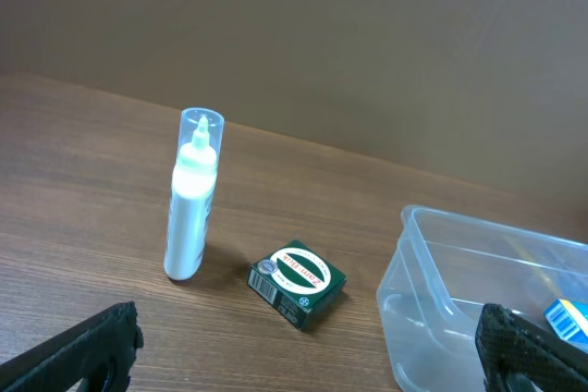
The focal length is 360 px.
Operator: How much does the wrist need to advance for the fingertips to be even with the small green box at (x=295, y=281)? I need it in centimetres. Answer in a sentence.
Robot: Counting only the direction the gripper points, the small green box at (x=295, y=281) is ahead of the jaw tips by 16.5 cm.
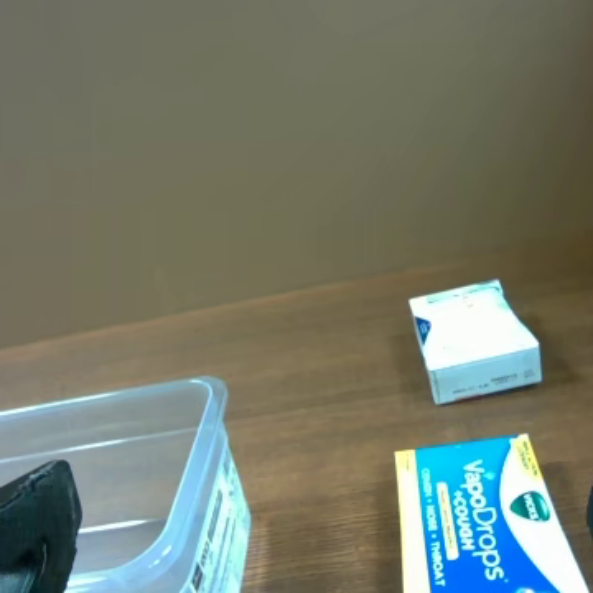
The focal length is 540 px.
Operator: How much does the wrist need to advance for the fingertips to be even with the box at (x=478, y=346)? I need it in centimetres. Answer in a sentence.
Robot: Counting only the direction the gripper points, the box at (x=478, y=346) is ahead of the jaw tips by 26.7 cm.
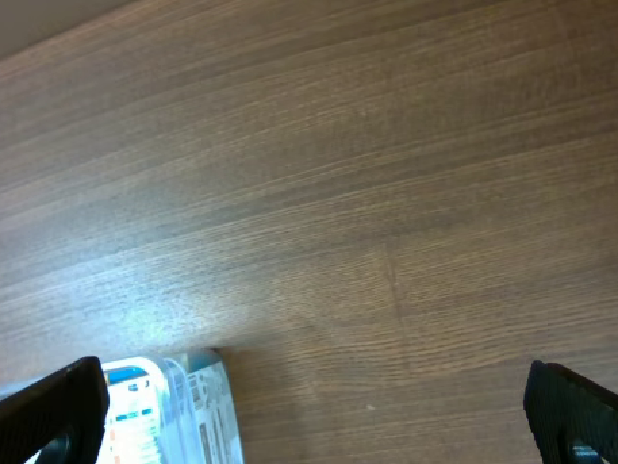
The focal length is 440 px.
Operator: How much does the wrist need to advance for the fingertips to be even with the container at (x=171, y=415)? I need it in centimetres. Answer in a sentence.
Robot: Counting only the direction the gripper points, the container at (x=171, y=415) is ahead of the jaw tips by 12.2 cm.
